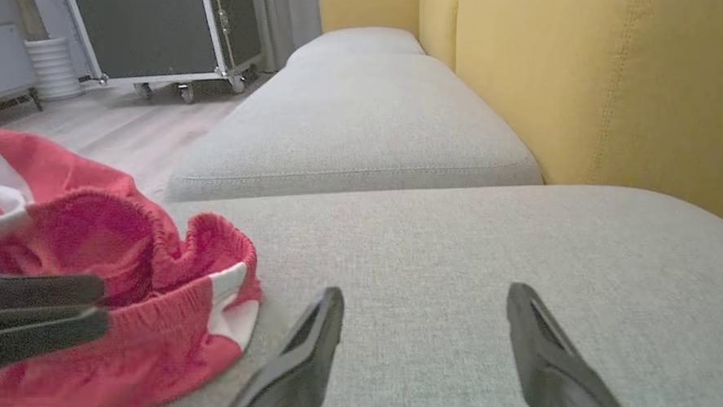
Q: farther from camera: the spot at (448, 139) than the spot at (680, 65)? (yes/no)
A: Yes.
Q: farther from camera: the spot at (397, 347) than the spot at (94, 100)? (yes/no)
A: No.
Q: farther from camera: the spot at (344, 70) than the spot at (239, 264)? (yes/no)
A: Yes.
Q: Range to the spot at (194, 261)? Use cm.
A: 22.3 cm.
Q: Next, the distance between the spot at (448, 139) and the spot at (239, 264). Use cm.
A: 45.6 cm.
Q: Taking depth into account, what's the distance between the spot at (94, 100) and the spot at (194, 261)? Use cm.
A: 316.3 cm.
